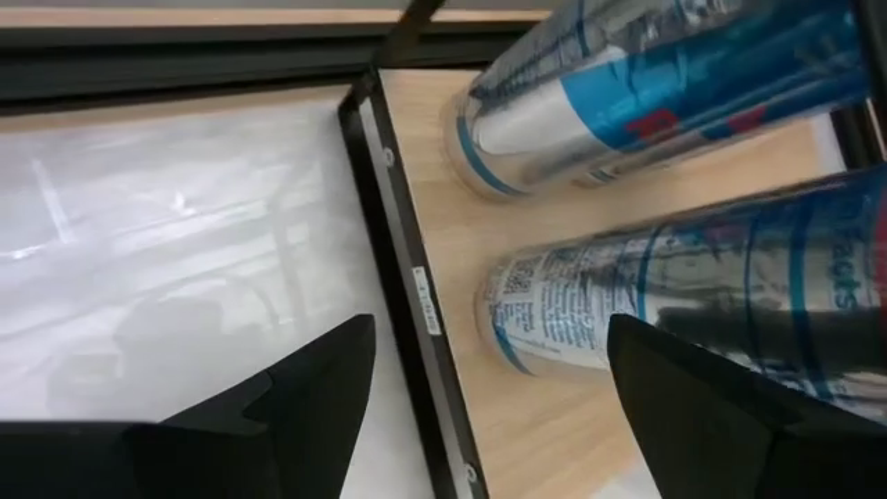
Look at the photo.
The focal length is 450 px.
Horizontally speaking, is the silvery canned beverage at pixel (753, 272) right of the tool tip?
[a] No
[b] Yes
b
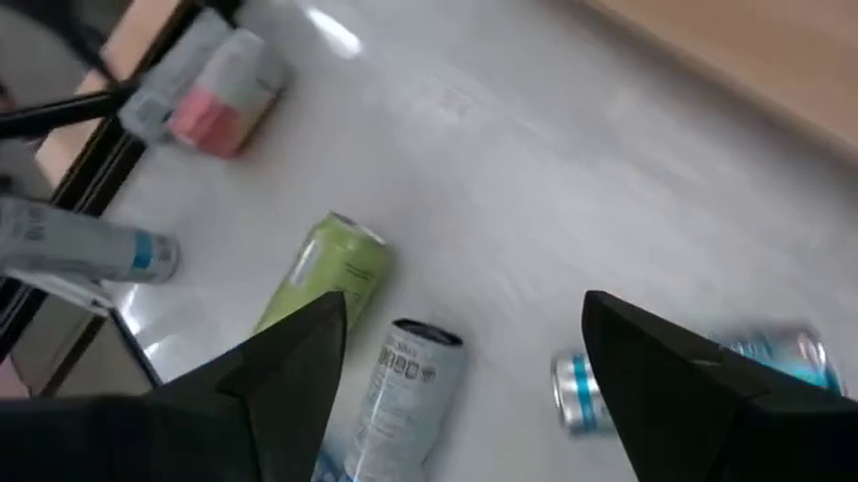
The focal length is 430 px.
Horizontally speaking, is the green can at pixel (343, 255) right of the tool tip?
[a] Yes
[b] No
b
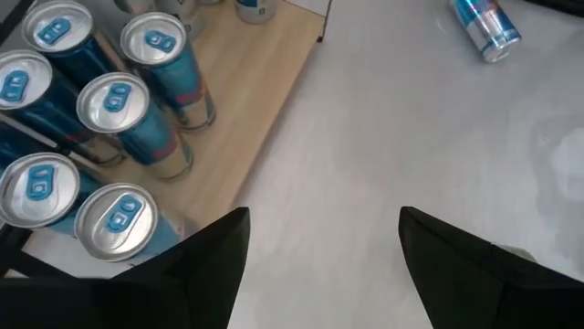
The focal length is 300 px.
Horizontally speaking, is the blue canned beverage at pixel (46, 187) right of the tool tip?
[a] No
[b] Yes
a
